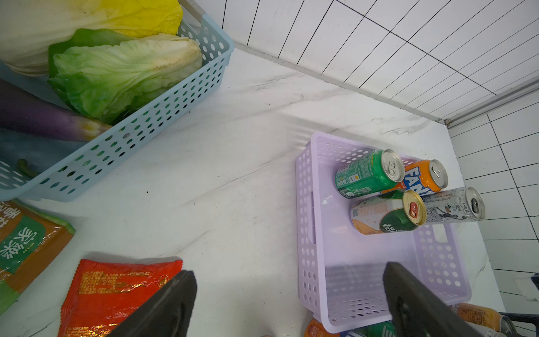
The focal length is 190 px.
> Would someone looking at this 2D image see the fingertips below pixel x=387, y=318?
No.
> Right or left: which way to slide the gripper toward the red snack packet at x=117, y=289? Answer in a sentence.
In this image, the red snack packet at x=117, y=289 sits on the gripper's left.
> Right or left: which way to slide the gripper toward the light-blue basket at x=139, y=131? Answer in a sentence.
In this image, the light-blue basket at x=139, y=131 sits on the gripper's left.
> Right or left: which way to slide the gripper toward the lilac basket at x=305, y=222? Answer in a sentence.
In this image, the lilac basket at x=305, y=222 sits on the gripper's right.
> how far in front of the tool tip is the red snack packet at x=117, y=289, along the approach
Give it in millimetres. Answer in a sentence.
Ignoring sideways offset, the red snack packet at x=117, y=289 is ahead of the fingertips along the gripper's pointing direction by 65mm.
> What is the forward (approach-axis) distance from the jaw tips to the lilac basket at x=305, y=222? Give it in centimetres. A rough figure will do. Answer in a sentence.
In the gripper's forward direction, the gap from the tips to the lilac basket at x=305, y=222 measures 17cm.
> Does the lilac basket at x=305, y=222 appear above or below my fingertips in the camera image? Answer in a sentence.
In the camera image, the lilac basket at x=305, y=222 is above the fingertips.
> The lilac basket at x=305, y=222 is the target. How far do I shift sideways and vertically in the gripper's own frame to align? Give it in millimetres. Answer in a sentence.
The sideways and vertical offset from the gripper's axis to the lilac basket at x=305, y=222 is 42mm right and 118mm down.
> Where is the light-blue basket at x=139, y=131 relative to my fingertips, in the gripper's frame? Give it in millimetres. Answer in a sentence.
In the end effector's own frame, reaching the light-blue basket at x=139, y=131 takes a move of 171mm left, 22mm up and 165mm forward.
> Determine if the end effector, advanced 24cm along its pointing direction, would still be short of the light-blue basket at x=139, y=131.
No.
